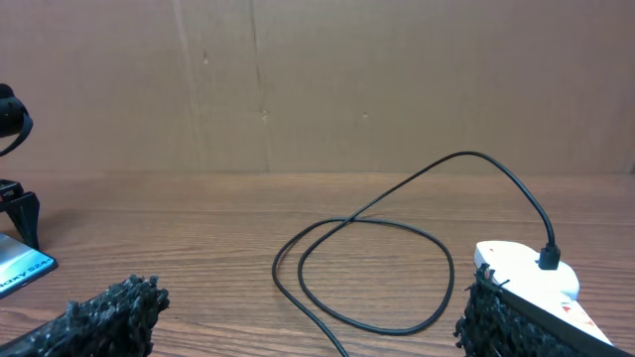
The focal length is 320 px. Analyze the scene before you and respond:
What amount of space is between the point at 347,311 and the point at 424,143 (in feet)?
1.247

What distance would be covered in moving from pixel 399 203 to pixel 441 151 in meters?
0.161

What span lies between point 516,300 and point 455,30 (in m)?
0.546

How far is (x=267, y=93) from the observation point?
0.604 meters

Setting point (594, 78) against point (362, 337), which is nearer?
point (362, 337)

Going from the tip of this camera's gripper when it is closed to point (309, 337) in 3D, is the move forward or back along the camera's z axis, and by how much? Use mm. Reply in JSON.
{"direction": "forward", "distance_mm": 204}

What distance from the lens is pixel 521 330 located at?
0.235 ft

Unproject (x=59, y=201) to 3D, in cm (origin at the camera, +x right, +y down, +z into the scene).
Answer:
(-47.4, 4.6, 59.2)

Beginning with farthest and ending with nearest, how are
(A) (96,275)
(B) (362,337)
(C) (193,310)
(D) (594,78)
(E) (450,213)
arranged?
(D) (594,78) → (E) (450,213) → (A) (96,275) → (C) (193,310) → (B) (362,337)

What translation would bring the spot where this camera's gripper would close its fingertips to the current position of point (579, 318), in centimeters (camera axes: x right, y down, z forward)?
(21.1, 7.8, 15.9)

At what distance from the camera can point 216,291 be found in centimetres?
36.1

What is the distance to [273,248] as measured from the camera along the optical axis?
1.406 ft

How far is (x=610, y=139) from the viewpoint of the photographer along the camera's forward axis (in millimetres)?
554

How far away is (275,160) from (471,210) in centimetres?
37.0

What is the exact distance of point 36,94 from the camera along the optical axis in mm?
668

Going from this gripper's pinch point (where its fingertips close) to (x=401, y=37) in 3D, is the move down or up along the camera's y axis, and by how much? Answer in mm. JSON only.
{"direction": "up", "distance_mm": 267}

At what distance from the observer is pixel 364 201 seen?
529 millimetres

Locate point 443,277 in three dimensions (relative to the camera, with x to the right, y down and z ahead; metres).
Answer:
(0.145, 0.113, 0.361)

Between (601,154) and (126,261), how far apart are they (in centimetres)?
78.5

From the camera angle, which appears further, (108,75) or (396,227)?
(108,75)

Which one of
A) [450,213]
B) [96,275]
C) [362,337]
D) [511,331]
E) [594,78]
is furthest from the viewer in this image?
[594,78]

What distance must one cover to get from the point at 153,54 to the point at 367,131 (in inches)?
16.87

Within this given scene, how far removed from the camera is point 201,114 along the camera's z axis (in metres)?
0.638

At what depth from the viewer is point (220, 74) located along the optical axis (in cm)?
60.2

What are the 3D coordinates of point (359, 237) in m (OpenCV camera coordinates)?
(0.061, 0.082, 0.439)

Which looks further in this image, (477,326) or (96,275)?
(96,275)

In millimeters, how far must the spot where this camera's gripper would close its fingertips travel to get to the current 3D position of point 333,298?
264
